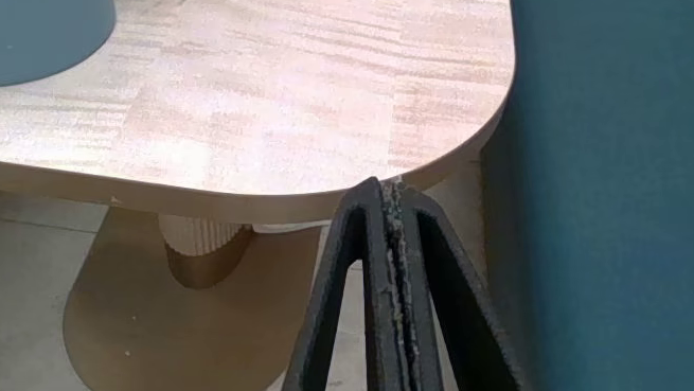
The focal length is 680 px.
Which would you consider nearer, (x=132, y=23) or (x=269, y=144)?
(x=269, y=144)

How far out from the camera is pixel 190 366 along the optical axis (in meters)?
1.027

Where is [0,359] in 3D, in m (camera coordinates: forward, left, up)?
(1.030, 0.542, -0.256)

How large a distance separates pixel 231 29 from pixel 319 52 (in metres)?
0.055

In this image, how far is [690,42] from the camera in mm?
1008

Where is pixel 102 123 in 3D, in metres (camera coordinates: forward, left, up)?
(0.335, 0.121, 0.035)

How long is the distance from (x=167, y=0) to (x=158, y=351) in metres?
0.744

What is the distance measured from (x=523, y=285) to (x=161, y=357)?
575 mm

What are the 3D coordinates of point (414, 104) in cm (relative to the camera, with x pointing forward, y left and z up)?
(36.9, -3.5, 4.8)

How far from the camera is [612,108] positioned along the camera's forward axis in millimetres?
893

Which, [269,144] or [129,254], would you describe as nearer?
[269,144]

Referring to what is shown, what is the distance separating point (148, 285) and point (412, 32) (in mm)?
836

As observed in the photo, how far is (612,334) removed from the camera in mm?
655

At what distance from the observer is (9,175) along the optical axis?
0.314 meters

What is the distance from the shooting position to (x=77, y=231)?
1.217 m

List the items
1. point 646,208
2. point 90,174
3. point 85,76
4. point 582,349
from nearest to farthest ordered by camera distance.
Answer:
point 90,174 → point 85,76 → point 582,349 → point 646,208

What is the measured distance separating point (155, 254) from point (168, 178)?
894 millimetres

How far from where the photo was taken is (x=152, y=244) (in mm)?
1179

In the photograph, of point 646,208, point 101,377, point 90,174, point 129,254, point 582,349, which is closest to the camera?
point 90,174

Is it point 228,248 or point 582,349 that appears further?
point 228,248

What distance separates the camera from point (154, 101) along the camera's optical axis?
0.350 metres

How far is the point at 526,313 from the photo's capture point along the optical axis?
724 mm
